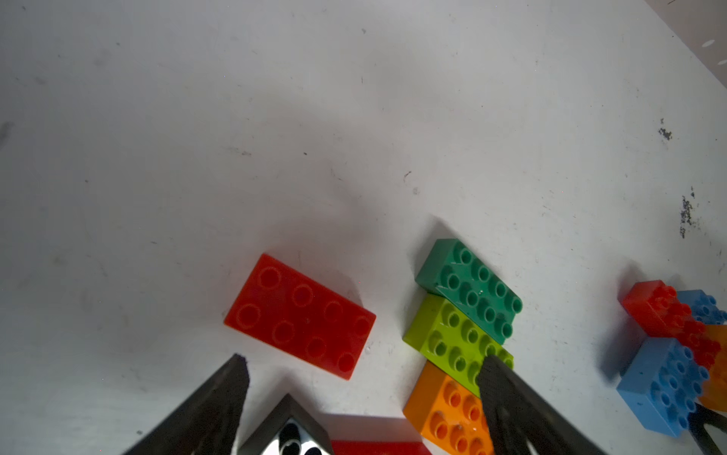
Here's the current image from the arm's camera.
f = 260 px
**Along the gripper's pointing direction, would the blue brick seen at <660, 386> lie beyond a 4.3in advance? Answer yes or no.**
No

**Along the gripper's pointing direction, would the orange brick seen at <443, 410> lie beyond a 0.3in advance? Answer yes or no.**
Yes

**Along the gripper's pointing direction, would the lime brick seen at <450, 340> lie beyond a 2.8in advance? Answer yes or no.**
No

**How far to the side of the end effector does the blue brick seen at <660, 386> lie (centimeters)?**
22.1cm right

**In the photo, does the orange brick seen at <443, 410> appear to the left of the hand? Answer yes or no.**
No

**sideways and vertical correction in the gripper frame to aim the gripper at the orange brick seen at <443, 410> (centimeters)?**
4.4cm right and 5.9cm down

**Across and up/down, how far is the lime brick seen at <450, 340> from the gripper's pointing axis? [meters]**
0.050m right and 0.033m down

